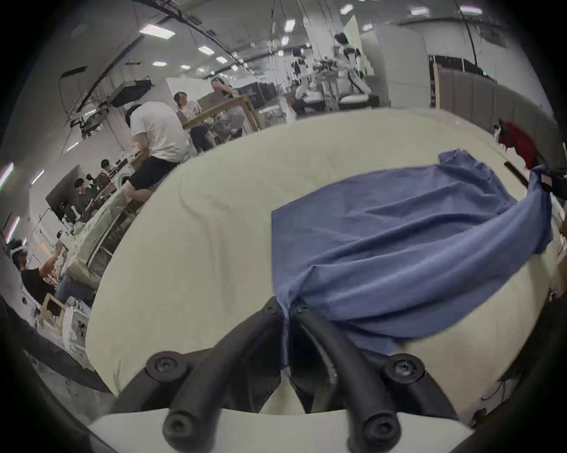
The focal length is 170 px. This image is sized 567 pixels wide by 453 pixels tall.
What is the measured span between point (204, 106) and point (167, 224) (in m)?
1.855

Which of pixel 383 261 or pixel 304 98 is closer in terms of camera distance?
pixel 383 261

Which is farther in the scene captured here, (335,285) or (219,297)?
(219,297)

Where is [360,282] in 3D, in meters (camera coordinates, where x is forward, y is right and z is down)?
(0.158, 0.079, 0.058)

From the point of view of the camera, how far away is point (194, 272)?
275 millimetres

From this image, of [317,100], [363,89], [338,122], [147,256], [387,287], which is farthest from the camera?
[317,100]

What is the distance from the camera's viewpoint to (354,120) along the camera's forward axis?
640 millimetres

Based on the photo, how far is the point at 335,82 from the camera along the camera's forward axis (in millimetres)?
2472

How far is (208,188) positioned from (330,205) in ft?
1.327

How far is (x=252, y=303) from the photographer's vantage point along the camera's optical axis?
0.209 metres

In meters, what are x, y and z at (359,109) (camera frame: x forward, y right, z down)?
(2.128, 1.238, -1.921)

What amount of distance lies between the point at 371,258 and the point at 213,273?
0.784 feet

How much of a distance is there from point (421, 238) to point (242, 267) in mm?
265

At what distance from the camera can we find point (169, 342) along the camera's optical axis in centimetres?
18.6

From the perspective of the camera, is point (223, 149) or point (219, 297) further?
point (223, 149)

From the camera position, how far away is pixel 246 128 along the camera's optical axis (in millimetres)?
2137

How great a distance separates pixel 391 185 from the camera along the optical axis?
0.278 meters

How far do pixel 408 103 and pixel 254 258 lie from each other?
3.630 meters

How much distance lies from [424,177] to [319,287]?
330 millimetres

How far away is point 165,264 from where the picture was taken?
31.5cm

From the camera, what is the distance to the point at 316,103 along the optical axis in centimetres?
276.5

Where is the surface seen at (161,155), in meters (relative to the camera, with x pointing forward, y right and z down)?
(1.020, -0.963, -0.564)

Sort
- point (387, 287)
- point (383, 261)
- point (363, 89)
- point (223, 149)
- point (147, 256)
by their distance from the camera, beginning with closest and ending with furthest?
1. point (387, 287)
2. point (383, 261)
3. point (147, 256)
4. point (223, 149)
5. point (363, 89)
